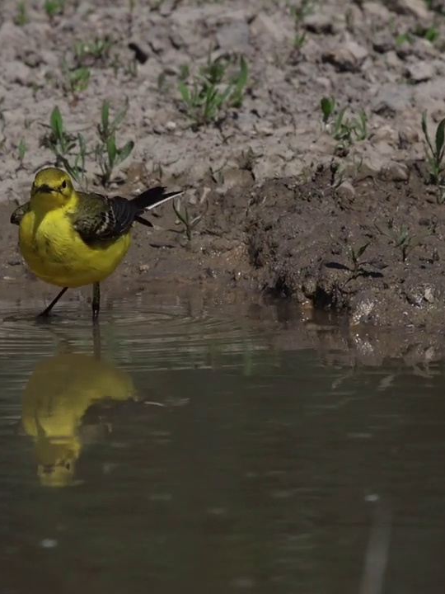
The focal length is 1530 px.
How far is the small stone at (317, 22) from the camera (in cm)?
1272.7
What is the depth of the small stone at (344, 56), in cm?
1228.1
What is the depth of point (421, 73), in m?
12.070
